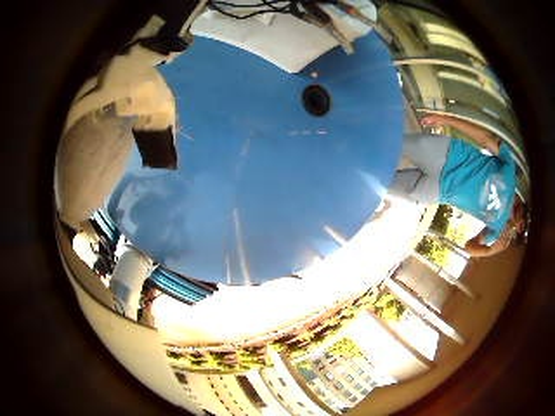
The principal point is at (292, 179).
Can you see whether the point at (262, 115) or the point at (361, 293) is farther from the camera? Between the point at (361, 293) and the point at (262, 115), the one that lies farther from the camera is the point at (361, 293).
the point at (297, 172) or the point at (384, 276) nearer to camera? Looking at the point at (297, 172) and the point at (384, 276), the camera sits closer to the point at (297, 172).
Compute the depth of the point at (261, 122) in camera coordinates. Along the camera's viewing axis, the point at (261, 122) is 21.3cm out.
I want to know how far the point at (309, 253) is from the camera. By my estimate, the point at (309, 253) is 41.2cm from the camera.
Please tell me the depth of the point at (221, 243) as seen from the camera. From the lens, the point at (221, 243) is about 26.2cm away.
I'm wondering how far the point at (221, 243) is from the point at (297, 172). Measured point to point, the point at (297, 172) and the point at (221, 243) are 23.5cm apart.
